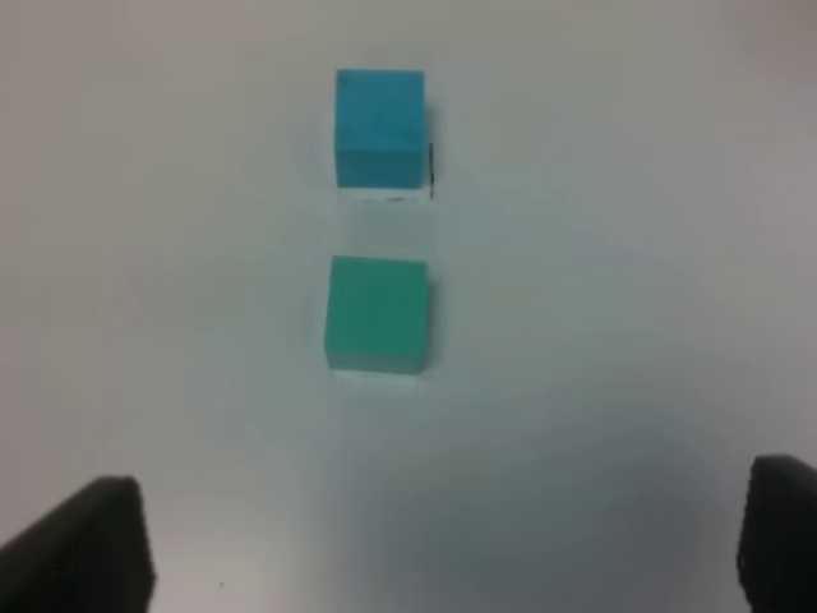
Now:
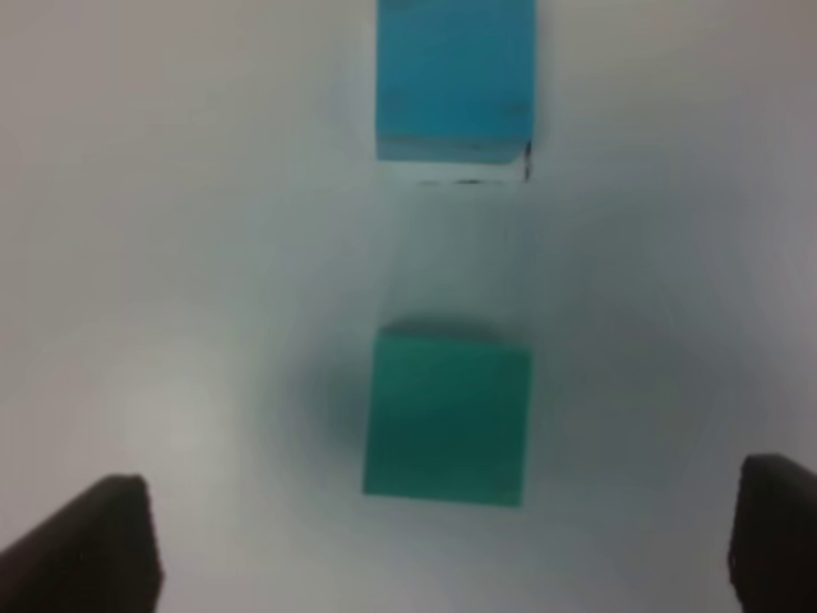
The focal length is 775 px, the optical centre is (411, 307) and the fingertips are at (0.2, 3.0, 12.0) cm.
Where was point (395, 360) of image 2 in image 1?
[343, 267]
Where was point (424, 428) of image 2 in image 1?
[360, 307]
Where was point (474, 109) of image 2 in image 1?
[391, 136]
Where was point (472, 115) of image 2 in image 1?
[390, 139]
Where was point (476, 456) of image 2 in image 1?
[393, 323]
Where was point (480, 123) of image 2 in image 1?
[395, 143]
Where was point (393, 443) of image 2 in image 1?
[340, 316]
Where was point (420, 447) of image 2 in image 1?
[357, 318]
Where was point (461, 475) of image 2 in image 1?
[383, 334]
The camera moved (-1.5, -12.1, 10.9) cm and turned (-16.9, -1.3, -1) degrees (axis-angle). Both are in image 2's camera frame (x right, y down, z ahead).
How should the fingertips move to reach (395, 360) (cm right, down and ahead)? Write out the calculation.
In image 1: (343, 267)
Lens distortion: small
Corrected for the turn = (343, 267) rotated by (16.9, 1.3, 1) degrees = (360, 26)
Shift in y = 26 − 360 = -334 px
Pixels from centre = 26 − 307 = -281 px
Depth = (focal length × move down − pixels from centre × move ahead) ÷ shift = (775 × (-12.1) − (-281) × 10.9) ÷ (-334) = (-9377.5 − (-3062.9)) ÷ (-334) = -6314.6 ÷ (-334) = 18.9 cm
Right of the camera = (x − centre x) × depth ÷ focal length = (395 − 411) × 18.9 ÷ 775 = -0.4 cm
Down from the camera = (y − centre y) × depth ÷ focal length = (360 − 307) × 18.9 ÷ 775 = 1.3 cm
From the fingertips = (right, down, depth) − fingertips = (-0.4, 1.3, 18.9) − (0.2, 3.0, 12.0) = (-0.6, -1.7, 6.9) cm
Between the fingers? no
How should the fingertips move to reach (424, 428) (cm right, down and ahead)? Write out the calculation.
In image 1: (360, 307)
Lens distortion: small
Corrected for the turn = (360, 307) rotated by (16.9, 1.3, 1) degrees = (378, 71)
Shift in y = 71 − 428 = -357 px
Pixels from centre = 71 − 307 = -236 px
Depth = (focal length × move down − pixels from centre × move ahead) ÷ shift = (775 × (-12.1) − (-236) × 10.9) ÷ (-357) = (-9377.5 − (-2572.4)) ÷ (-357) = -6805.1 ÷ (-357) = 19.1 cm
Right of the camera = (x − centre x) × depth ÷ focal length = (424 − 411) × 19.1 ÷ 775 = 0.3 cm
Down from the camera = (y − centre y) × depth ÷ focal length = (428 − 307) × 19.1 ÷ 775 = 3.0 cm
From the fingertips = (right, down, depth) − fingertips = (0.3, 3.0, 19.1) − (0.2, 3.0, 12.0) = (0.1, 0.0, 7.1) cm
Between the fingers? no
